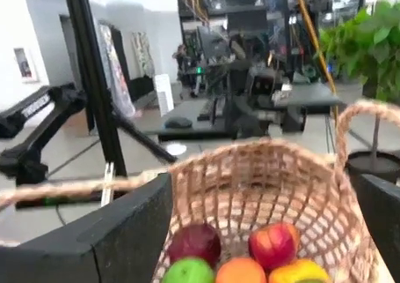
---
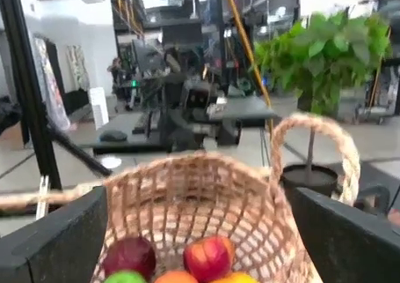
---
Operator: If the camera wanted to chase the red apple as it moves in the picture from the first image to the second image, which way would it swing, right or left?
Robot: left
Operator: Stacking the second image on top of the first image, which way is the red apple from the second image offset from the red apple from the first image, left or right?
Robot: left
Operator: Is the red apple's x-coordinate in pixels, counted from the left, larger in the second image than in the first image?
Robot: no
